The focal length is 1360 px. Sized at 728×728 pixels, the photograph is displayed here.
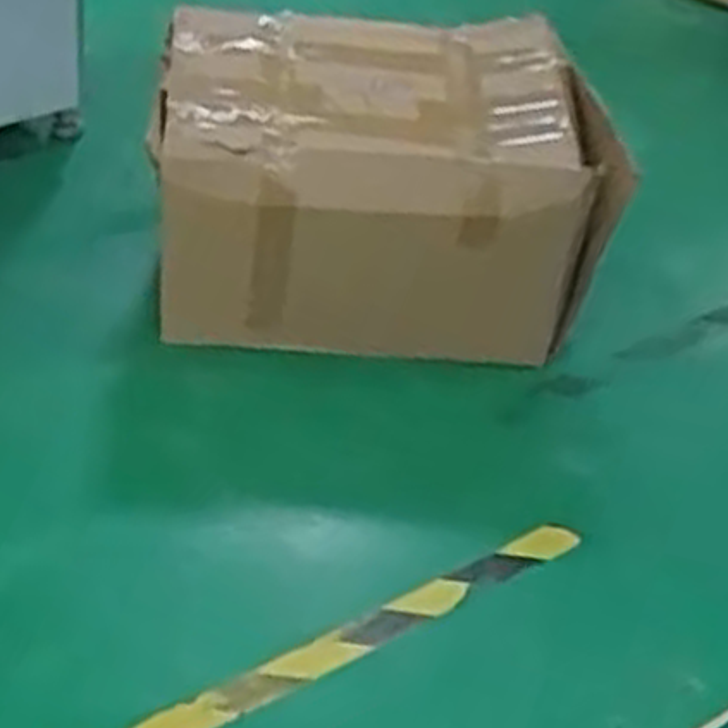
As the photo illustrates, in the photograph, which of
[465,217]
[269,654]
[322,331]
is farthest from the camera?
[322,331]

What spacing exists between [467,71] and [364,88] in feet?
0.49

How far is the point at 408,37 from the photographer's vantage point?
185.9cm

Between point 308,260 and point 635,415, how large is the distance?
44.7 centimetres

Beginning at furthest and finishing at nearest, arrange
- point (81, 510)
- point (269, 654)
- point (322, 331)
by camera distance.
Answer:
point (322, 331) > point (81, 510) > point (269, 654)

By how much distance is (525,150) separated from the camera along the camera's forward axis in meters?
1.70

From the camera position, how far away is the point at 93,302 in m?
1.91

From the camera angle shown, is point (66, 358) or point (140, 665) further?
point (66, 358)

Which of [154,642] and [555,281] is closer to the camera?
[154,642]

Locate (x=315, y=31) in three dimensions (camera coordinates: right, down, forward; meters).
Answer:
(-0.066, -0.451, 1.855)

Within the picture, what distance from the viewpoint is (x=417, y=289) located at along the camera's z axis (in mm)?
1721

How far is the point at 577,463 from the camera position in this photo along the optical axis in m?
1.60

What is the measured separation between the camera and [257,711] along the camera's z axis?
126.4cm

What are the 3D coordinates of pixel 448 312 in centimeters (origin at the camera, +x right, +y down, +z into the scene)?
(10.6, -6.5, 173.4)

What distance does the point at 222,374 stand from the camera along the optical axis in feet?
5.57

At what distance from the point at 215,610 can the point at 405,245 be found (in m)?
0.55

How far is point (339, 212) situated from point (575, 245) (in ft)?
0.94

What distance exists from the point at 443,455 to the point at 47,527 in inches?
18.37

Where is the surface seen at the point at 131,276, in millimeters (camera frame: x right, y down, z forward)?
(-334, -127, 1936)

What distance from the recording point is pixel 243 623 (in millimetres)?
1335

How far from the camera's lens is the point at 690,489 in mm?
1604

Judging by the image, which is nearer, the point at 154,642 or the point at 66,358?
the point at 154,642

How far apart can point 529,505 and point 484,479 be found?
0.199 ft
